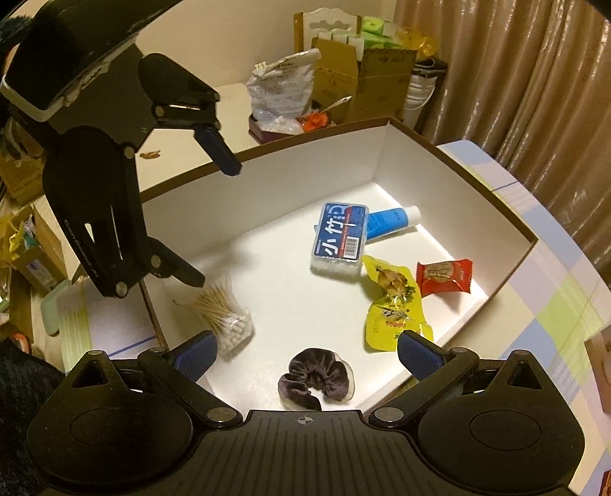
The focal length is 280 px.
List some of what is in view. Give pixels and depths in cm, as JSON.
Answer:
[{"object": "blue plastic case", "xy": [339, 238], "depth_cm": 29.0}, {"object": "blue tube", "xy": [393, 221], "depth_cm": 32.6}, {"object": "plastic bag", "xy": [278, 88], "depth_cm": 78.4}, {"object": "yellow pouch", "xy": [393, 305], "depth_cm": 26.0}, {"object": "red snack packet", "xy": [443, 276], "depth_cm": 27.9}, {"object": "dark scrunchie", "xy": [313, 377], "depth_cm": 20.8}]

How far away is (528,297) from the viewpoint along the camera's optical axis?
0.295m

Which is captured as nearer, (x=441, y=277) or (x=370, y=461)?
(x=370, y=461)

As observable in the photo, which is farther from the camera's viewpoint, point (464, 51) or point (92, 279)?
point (464, 51)

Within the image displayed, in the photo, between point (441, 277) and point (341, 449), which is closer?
point (341, 449)

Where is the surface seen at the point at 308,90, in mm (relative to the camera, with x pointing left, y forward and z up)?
(-20, 804, 562)

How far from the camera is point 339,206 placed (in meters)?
0.313

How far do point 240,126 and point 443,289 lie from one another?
36.92 inches

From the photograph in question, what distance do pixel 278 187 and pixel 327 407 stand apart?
23.2 centimetres

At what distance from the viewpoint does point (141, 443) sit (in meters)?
0.040

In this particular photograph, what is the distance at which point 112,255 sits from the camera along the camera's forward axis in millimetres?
116

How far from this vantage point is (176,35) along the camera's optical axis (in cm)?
84.5

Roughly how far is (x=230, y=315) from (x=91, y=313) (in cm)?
17.9

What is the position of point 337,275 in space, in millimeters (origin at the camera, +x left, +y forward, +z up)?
(-37, 300, -14)

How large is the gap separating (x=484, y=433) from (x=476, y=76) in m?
1.530

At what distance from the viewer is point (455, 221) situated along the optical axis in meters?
0.306

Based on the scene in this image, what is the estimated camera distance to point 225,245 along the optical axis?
31.8cm

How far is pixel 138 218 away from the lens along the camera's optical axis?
12.2cm
